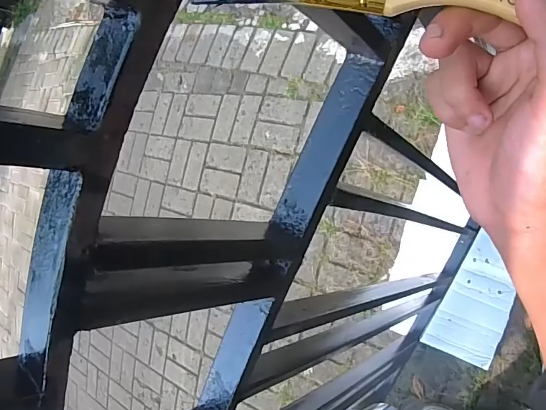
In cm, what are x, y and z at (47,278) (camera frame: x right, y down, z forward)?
(-10.9, 3.0, 19.2)

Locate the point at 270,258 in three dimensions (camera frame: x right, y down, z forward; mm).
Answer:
(-2, 44, 366)

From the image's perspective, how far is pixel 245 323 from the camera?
1.211 feet

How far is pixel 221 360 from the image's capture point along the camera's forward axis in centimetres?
38.2

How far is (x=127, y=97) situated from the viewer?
0.179 metres

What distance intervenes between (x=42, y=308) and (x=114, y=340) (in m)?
2.114

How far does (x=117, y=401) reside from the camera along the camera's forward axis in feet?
6.888

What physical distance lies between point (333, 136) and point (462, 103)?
166 mm

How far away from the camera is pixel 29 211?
282.3 cm

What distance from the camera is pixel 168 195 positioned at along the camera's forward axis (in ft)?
6.354

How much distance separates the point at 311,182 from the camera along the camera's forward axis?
13.79 inches

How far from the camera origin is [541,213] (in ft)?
0.547

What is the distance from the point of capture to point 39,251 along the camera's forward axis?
198 millimetres

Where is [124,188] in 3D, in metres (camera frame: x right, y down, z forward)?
(-0.748, -0.107, 2.156)
